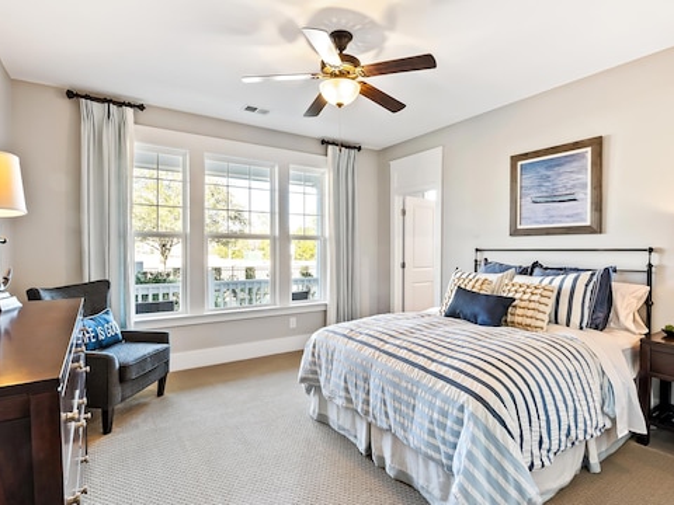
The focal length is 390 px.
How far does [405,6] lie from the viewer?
90.2 inches

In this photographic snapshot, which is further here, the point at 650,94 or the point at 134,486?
the point at 650,94

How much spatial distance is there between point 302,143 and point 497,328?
330cm

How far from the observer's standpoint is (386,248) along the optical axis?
17.6ft

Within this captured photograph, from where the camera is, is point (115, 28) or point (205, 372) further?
point (205, 372)

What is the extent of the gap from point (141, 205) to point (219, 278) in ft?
3.65

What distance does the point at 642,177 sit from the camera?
2.94m

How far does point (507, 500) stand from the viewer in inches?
60.7

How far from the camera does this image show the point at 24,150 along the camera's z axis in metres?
3.34

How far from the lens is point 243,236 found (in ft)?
14.7

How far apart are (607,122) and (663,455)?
7.93ft

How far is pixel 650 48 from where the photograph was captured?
2.76 m

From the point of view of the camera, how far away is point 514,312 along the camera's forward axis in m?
2.81

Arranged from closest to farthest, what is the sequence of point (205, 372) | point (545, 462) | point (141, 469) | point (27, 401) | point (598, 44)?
point (27, 401) < point (545, 462) < point (141, 469) < point (598, 44) < point (205, 372)

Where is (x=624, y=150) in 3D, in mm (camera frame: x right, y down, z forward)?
(2243, -794, 3033)

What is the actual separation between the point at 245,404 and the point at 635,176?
11.6 ft

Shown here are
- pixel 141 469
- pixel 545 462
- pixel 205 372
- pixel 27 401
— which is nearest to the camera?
pixel 27 401

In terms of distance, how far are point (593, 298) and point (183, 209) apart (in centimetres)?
381

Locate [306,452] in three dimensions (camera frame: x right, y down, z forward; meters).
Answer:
(-0.19, 1.26, 2.44)

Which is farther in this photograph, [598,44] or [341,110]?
[341,110]

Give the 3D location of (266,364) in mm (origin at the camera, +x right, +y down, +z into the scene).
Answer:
(-779, 1229, 4269)

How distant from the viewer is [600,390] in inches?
87.0

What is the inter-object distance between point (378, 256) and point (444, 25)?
337 centimetres
